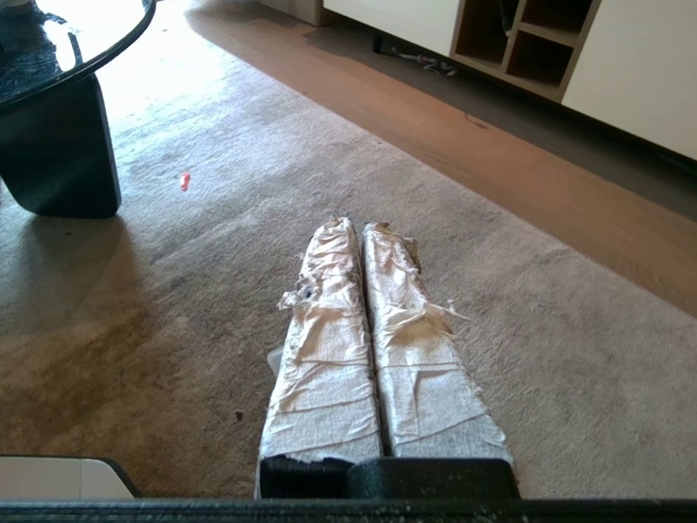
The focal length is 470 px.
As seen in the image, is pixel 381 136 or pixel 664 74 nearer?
pixel 664 74

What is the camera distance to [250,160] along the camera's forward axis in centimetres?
123.4

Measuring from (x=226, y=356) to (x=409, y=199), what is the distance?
588mm

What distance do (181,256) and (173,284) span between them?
0.08 meters

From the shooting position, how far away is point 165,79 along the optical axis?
5.016ft

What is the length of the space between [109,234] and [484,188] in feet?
2.99

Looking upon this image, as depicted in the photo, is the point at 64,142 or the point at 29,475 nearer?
the point at 29,475

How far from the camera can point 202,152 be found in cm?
125.0

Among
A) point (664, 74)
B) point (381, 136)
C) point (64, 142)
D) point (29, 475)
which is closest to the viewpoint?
point (29, 475)

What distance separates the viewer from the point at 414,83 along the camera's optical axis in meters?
1.58

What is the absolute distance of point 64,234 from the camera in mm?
1009

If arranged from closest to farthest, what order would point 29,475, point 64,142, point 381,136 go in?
point 29,475, point 64,142, point 381,136

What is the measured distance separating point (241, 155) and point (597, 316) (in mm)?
924

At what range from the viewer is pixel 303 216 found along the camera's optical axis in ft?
3.57

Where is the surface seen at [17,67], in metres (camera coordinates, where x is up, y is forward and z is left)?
(0.281, 0.640, 0.480)

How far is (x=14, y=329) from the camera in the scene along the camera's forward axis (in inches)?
32.82

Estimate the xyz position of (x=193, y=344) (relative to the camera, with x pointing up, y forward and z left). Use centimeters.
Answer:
(-15.3, 83.8, 28.6)

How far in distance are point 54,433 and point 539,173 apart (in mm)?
1226

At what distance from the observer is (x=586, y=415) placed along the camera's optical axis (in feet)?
2.63

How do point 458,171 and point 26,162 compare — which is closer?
point 26,162

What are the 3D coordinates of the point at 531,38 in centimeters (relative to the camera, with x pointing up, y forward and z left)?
(63.3, 135.6, -51.4)

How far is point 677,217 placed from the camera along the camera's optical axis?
46.26 inches

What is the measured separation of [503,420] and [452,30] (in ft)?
3.74
